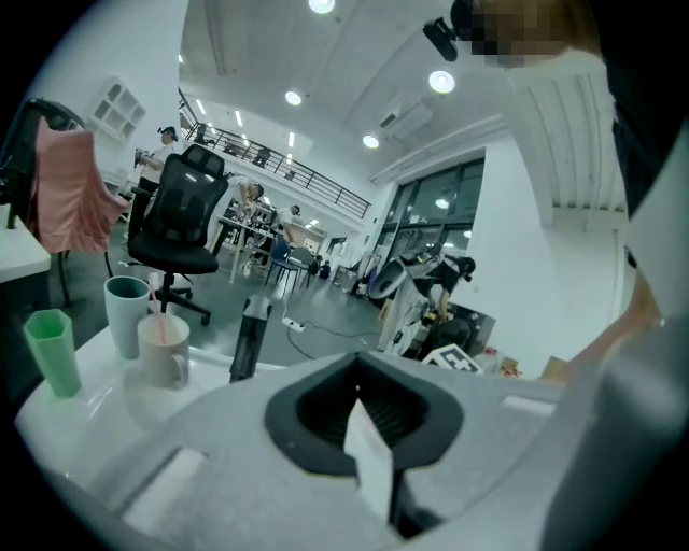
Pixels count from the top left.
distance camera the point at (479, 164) 296.8 centimeters
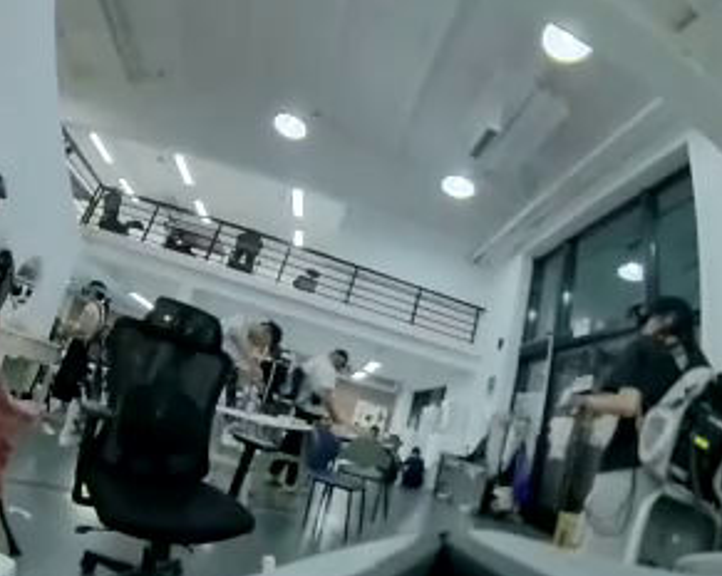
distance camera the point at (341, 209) 742.3 centimeters
